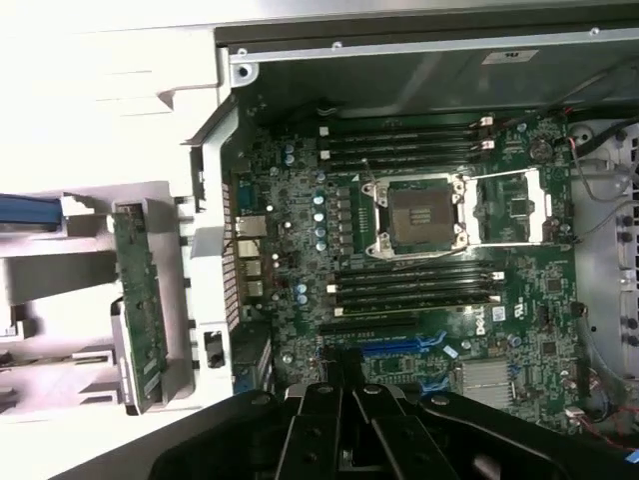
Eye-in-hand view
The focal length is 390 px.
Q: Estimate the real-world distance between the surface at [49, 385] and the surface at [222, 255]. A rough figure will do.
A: The distance is about 29 cm.
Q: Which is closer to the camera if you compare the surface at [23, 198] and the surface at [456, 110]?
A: Closer: the surface at [23, 198]
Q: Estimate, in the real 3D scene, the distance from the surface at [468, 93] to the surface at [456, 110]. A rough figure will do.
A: They're about 4 cm apart.
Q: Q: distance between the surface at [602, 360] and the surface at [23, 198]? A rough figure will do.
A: 52 cm or so.
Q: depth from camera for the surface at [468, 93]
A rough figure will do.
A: It's roughly 31 cm from the lens.
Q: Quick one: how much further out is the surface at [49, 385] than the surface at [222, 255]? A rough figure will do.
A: 16 cm more distance.
